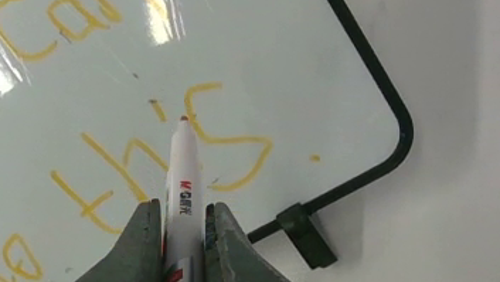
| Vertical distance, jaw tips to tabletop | 159 mm |
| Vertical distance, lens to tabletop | 275 mm |
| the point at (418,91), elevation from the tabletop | 0 mm |
